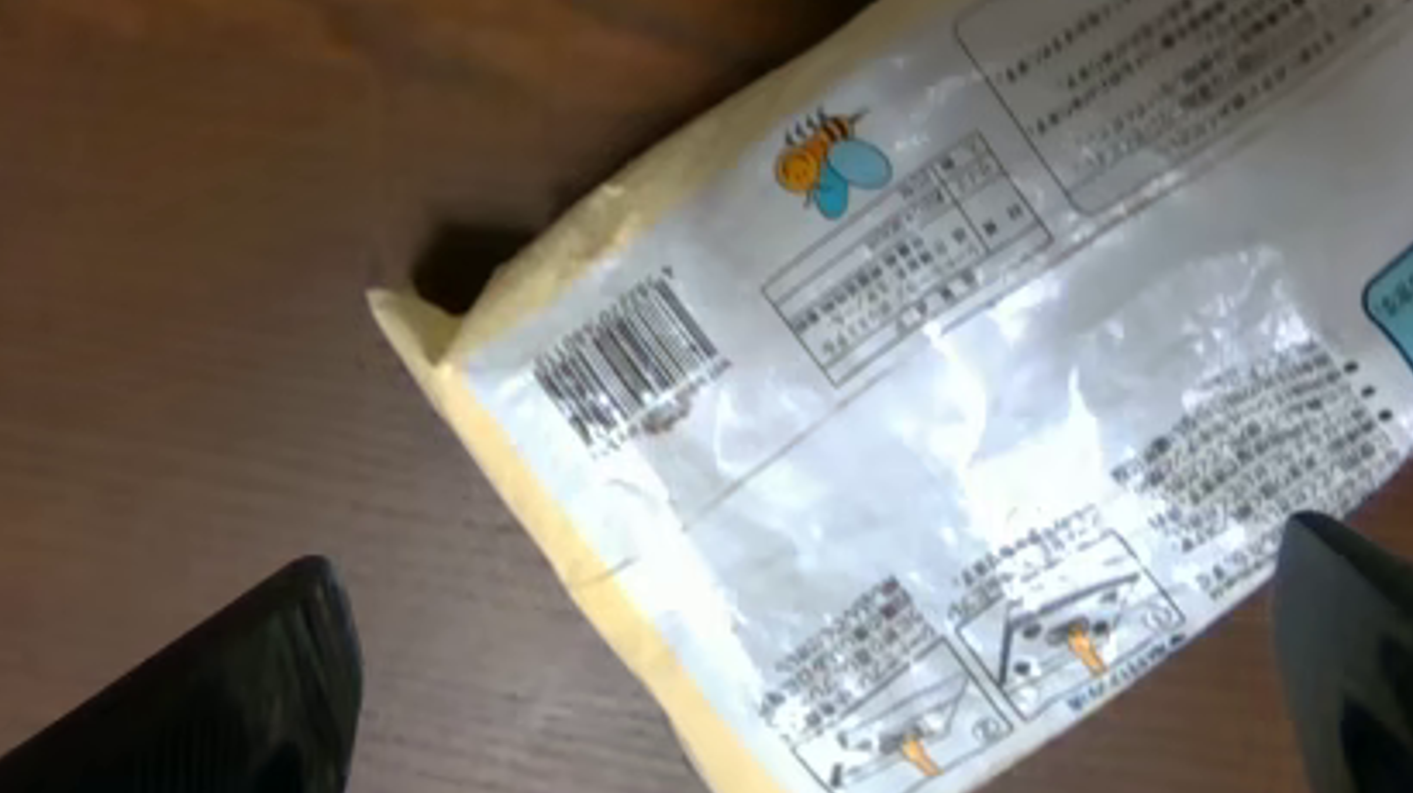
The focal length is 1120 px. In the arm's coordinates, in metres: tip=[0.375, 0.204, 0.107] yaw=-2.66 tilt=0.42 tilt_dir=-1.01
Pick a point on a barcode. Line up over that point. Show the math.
Barcode: pixel (622, 374)
Going straight down, the gripper lands at: (800, 454)
Gap right in the picture: about -0.027 m
Gap up in the picture: about 0.013 m
Picture right, in the arm's axes = (cos(yaw), sin(yaw)) = (cos(-2.66), sin(-2.66)) = (-0.886, -0.463)
Picture up, in the arm's axes = (-sin(yaw), cos(yaw)) = (0.463, -0.886)
Move = gap right * picture right + gap up * picture up = -0.027 * (-0.886, -0.463) + 0.013 * (0.463, -0.886) = (0.030, 0.001) m
Target = tip + move = (0.375, 0.204) + (0.030, 0.001) = (0.405, 0.205) m
Length of the move = sqrt(0.030^2 + 0.001^2) = 0.030 m
Lined up before moving (within 0.02 m)? 0.030 >= 0.02, so no
